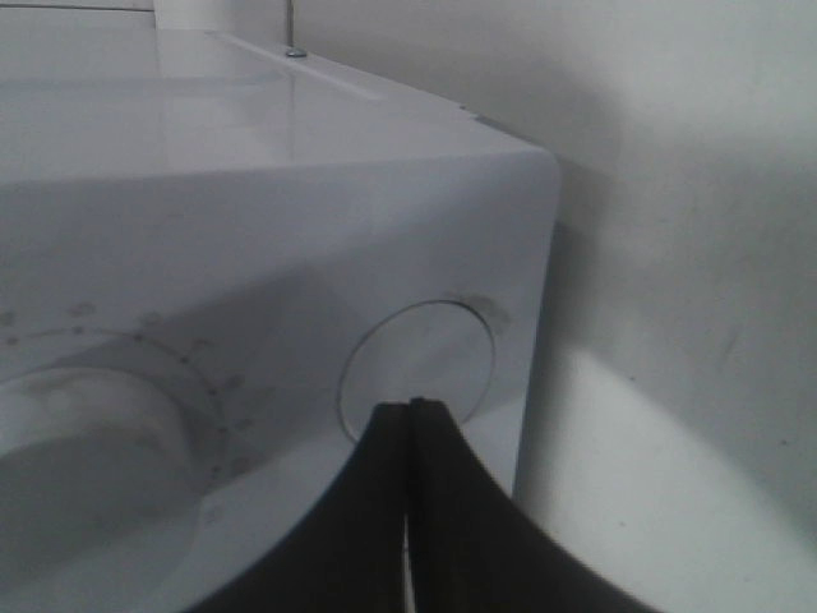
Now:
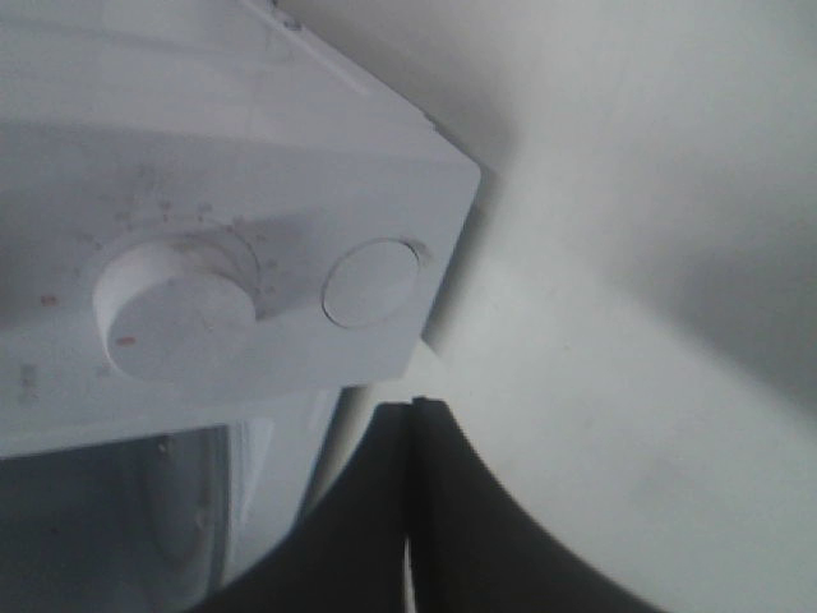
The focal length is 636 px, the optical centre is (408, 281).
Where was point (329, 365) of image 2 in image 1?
hidden
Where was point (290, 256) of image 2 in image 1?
[264, 361]
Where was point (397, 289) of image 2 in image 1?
[464, 378]
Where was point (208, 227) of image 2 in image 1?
[98, 342]
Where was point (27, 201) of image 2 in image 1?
out of view
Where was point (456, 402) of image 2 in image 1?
[600, 538]
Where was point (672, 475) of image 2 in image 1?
out of view
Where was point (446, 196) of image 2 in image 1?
[510, 215]
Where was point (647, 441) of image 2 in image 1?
out of view
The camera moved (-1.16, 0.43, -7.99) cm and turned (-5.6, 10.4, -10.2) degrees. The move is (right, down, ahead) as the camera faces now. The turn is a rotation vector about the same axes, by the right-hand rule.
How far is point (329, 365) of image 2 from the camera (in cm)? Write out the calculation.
In image 1: hidden, so can't triangulate
Depth ≈ 22.0 cm
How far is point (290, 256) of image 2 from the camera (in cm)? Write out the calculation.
In image 1: (264, 361)
Lens distortion: small
Corrected for the turn = (264, 361) rotated by (5.6, -10.4, 10.2) degrees = (130, 263)
Shift in x = 130 − 290 = -160 px
Pixels from centre = 130 − 408 = -278 px
Depth = (focal length × move right − pixels from centre × move ahead) ÷ shift = (636 × (-1.16) − (-278) × (-7.99)) ÷ (-160) = (-737.76 − 2221.22) ÷ (-160) = -2958.98 ÷ (-160) = 18.5 cm
